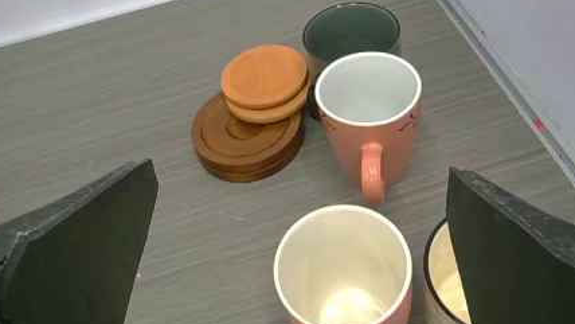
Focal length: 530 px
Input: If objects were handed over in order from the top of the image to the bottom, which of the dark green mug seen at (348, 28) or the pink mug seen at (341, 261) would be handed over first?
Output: The dark green mug
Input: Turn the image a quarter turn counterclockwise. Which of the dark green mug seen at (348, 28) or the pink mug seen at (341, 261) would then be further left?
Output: The dark green mug
